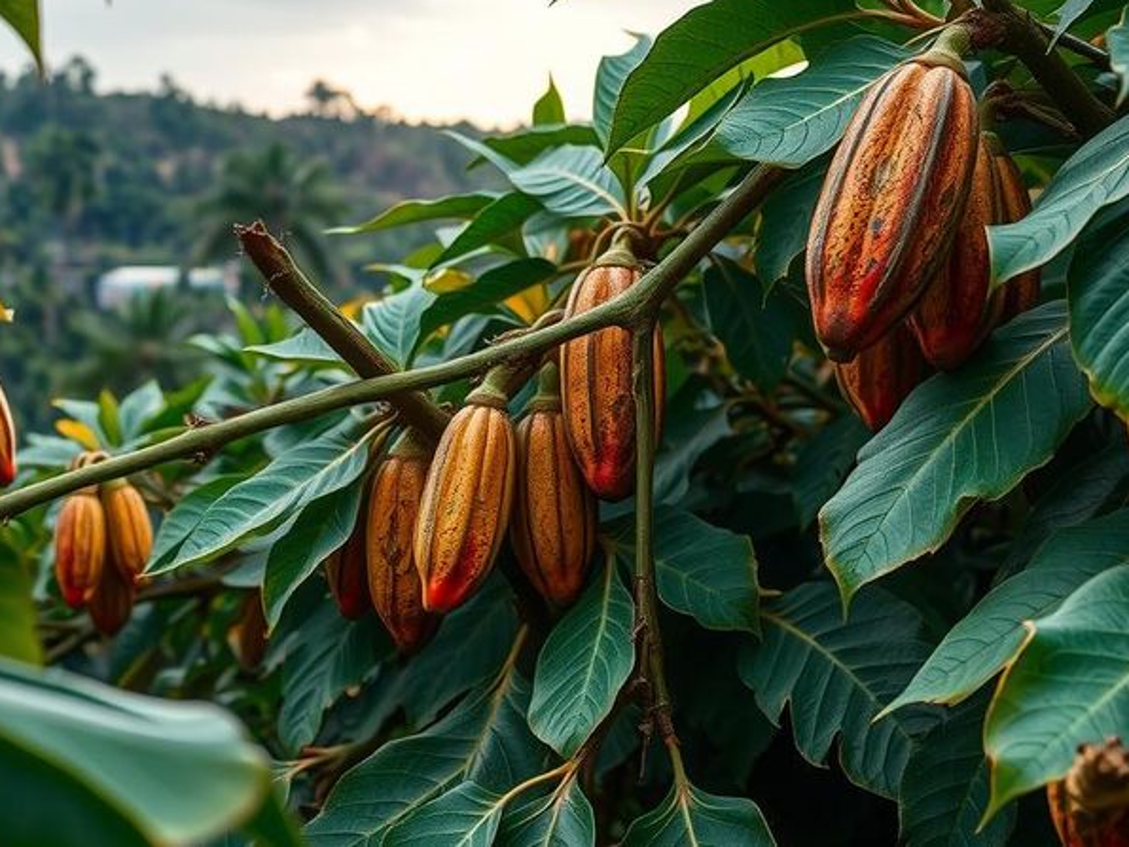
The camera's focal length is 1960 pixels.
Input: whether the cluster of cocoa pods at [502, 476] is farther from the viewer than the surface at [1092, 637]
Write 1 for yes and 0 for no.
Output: 1
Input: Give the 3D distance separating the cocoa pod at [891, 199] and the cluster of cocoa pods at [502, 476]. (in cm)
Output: approx 35.2 centimeters
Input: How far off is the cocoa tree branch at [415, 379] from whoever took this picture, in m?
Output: It's about 1.335 meters away.
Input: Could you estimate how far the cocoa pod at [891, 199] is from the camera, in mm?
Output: It's roughly 1164 millimeters from the lens.
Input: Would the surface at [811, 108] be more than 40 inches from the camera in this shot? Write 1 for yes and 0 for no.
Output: 1
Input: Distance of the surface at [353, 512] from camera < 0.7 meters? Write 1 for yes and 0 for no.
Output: 0
